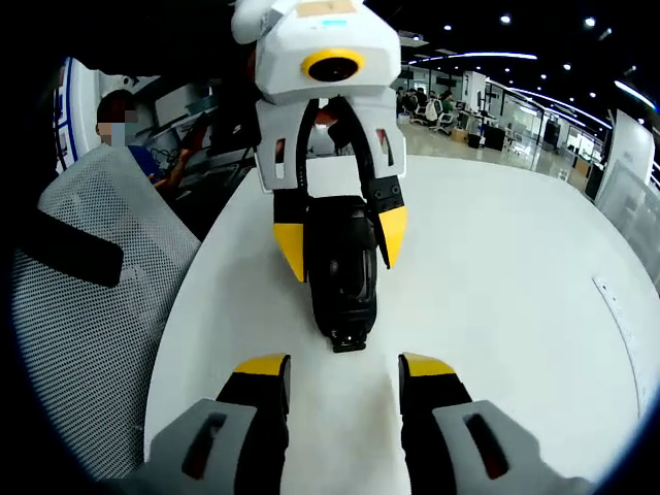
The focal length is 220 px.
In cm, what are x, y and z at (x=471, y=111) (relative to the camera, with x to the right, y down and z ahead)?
(302.8, -320.6, 349.3)

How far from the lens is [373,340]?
0.157 metres

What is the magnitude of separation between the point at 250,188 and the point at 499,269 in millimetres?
419

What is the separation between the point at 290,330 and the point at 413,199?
0.847 ft

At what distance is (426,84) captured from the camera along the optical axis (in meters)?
4.294

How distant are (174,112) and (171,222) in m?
2.231

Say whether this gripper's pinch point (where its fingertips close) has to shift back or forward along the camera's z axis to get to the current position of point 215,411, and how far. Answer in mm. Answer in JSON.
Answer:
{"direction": "back", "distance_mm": 76}

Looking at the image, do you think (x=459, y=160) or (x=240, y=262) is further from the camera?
(x=459, y=160)

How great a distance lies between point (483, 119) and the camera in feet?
10.439

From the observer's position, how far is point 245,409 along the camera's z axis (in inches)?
2.15

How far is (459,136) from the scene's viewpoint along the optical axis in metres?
3.485

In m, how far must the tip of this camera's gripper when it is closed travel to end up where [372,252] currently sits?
0.066

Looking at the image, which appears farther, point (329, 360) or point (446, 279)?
point (446, 279)

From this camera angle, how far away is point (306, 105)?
0.113 meters

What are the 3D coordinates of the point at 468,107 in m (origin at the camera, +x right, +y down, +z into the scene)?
(3.109, -3.468, 3.655)

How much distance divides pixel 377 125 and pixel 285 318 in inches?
6.40

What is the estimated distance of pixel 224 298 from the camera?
191 millimetres

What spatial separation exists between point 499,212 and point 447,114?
502.9 centimetres

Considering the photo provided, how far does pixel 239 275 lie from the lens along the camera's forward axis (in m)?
0.213

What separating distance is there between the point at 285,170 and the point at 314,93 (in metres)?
0.052

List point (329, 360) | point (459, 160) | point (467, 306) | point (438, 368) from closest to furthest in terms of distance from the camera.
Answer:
point (438, 368), point (329, 360), point (467, 306), point (459, 160)

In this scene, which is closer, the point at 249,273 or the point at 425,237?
the point at 249,273

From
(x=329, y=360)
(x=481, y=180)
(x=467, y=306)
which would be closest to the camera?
(x=329, y=360)

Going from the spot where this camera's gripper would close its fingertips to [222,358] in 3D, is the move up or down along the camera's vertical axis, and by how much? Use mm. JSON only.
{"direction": "down", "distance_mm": 23}

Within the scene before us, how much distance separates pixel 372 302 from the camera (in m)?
0.142

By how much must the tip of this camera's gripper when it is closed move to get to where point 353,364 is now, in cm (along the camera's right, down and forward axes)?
(0.7, 1.9, 1.8)

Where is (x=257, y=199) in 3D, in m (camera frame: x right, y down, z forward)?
(-0.134, -0.089, 0.338)
